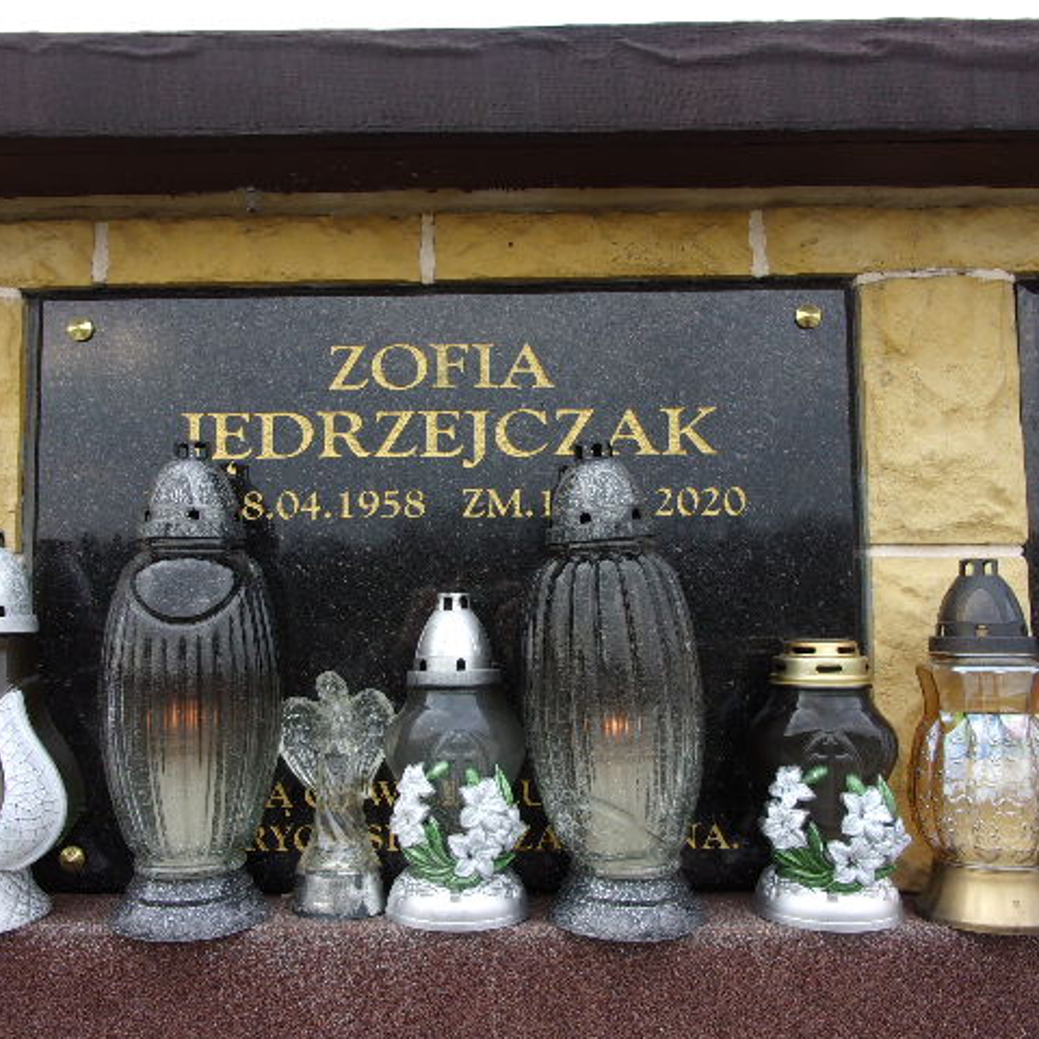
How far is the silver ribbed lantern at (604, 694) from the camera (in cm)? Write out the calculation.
Edge pixels: (607, 445), (607, 940)
Actual span ≈ 35.3 cm
Span in pixels = 940 - 445 = 495 px
Focal length ≈ 1120 px
Depth = focal length * actual span / span in pixels = 1120 * 35.3 / 495 = 79.9 cm
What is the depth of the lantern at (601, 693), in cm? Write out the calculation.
Edge pixels: (604, 443), (604, 940)
Actual span ≈ 35.4 cm
Span in pixels = 940 - 443 = 497 px
Depth = focal length * actual span / span in pixels = 1120 * 35.4 / 497 = 79.8 cm
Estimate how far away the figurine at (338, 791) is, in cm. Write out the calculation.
Edge pixels: (335, 672), (321, 919)
Actual span ≈ 18.5 cm
Span in pixels = sqrt((335 - 321)^2 + (919 - 672)^2) = 247 px
Depth = focal length * actual span / span in pixels = 1120 * 18.5 / 247 = 83.9 cm
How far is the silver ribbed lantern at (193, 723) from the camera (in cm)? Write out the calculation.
Edge pixels: (190, 440), (190, 940)
Actual span ≈ 36.2 cm
Span in pixels = 940 - 440 = 500 px
Depth = focal length * actual span / span in pixels = 1120 * 36.2 / 500 = 81.1 cm
